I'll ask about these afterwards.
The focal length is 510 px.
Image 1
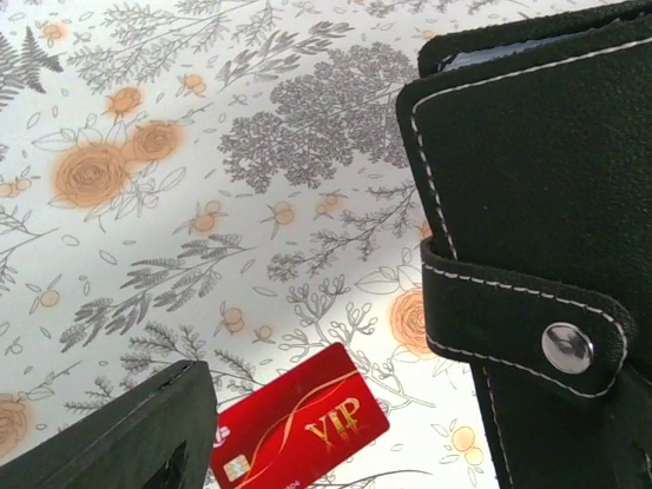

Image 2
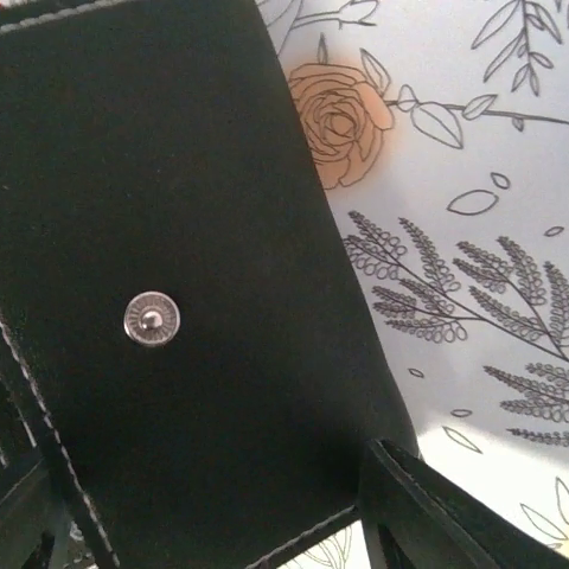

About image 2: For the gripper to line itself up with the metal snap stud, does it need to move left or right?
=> left
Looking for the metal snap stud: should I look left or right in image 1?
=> right
